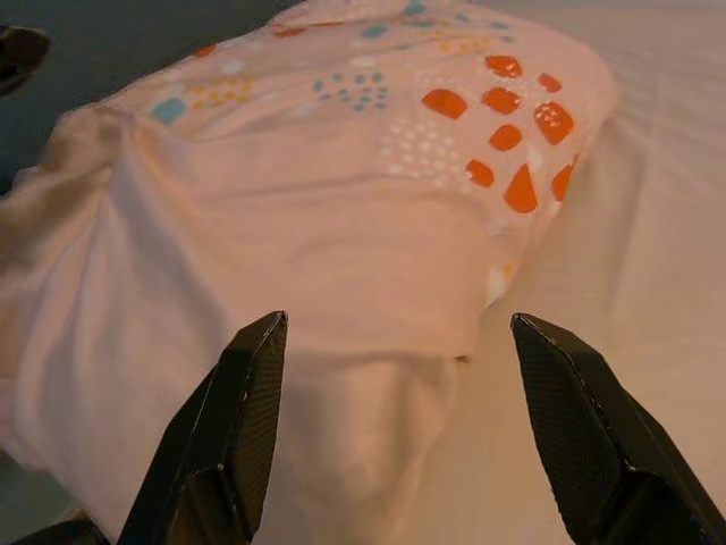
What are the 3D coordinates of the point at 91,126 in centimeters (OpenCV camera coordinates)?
(-18.3, -9.6, 31.3)

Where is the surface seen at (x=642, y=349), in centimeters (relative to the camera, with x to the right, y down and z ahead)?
(17.8, 5.1, 29.6)

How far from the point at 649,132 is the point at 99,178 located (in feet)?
1.573

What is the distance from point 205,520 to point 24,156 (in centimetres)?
36.3

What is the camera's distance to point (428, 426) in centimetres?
23.3

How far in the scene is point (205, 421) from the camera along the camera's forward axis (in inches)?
2.92

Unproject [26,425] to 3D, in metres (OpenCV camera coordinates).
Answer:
(-0.179, 0.083, 0.248)

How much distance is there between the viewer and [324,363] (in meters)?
0.207

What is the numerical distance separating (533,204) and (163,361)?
0.758 ft

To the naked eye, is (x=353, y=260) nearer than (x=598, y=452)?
No

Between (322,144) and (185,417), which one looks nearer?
(185,417)

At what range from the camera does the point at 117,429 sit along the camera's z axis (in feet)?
0.714

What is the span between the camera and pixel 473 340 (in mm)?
254

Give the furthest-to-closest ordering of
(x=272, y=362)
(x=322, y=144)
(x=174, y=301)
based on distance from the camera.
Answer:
1. (x=322, y=144)
2. (x=174, y=301)
3. (x=272, y=362)

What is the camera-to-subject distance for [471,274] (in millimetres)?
257

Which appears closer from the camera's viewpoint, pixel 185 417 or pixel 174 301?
pixel 185 417

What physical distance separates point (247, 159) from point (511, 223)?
0.161 meters

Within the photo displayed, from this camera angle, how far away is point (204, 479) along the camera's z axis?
0.227ft

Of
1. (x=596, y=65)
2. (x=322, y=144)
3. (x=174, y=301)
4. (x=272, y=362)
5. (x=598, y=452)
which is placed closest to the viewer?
(x=598, y=452)

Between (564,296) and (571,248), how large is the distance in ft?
0.168

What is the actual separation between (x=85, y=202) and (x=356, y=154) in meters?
0.161

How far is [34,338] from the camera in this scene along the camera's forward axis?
0.248m

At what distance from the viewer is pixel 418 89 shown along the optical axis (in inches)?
12.22
